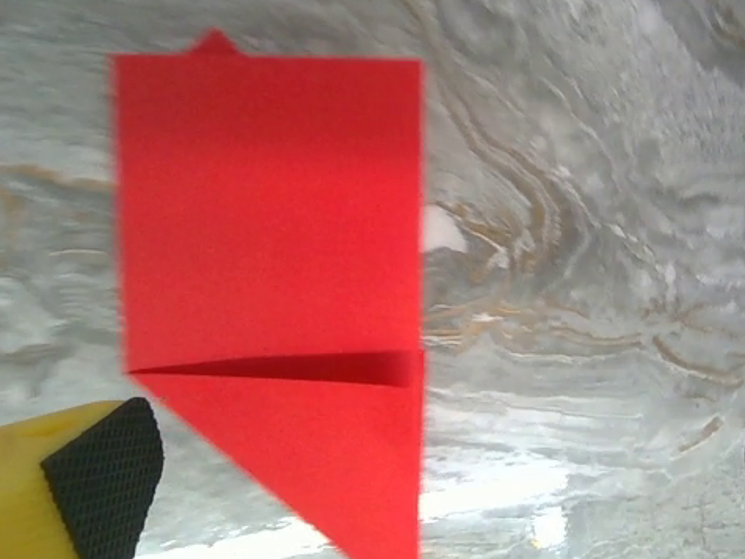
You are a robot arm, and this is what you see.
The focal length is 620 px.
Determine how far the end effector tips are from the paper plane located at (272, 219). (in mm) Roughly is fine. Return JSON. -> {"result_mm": 127}
